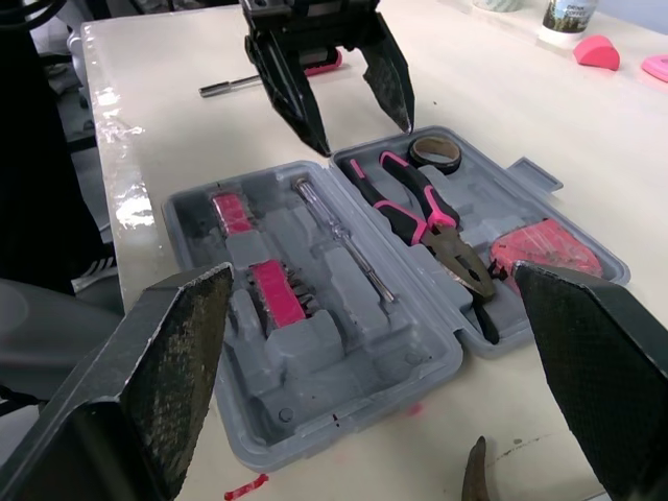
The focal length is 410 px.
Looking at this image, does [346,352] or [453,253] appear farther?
[453,253]

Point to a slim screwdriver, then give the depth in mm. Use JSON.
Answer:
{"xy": [344, 235], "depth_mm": 268}

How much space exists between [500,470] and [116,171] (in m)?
0.34

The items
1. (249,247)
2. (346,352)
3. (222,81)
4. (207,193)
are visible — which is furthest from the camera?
(222,81)

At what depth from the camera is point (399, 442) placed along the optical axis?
190mm

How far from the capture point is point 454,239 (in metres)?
0.27

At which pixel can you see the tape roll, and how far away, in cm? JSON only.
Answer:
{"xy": [439, 152], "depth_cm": 34.5}

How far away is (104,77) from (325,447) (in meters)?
0.48

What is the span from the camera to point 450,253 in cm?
25.6

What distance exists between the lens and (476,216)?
289 mm

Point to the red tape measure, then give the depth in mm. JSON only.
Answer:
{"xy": [547, 251], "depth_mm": 254}

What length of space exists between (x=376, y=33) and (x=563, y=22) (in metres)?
0.47

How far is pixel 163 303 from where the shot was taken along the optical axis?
2.76 inches

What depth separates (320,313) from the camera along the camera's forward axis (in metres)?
0.22

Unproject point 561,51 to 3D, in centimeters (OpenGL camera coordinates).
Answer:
(32.1, 28.1, -57.9)

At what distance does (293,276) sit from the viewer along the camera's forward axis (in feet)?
0.84

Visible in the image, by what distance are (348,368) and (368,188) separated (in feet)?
0.46

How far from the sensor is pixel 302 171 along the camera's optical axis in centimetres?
31.1

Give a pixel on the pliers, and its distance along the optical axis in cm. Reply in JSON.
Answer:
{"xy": [445, 242], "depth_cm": 26.2}

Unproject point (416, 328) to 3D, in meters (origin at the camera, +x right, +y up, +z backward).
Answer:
(0.044, -0.042, -0.223)

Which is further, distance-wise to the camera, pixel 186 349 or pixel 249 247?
pixel 249 247

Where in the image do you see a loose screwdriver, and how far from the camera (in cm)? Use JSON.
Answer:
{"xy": [241, 85], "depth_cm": 45.6}
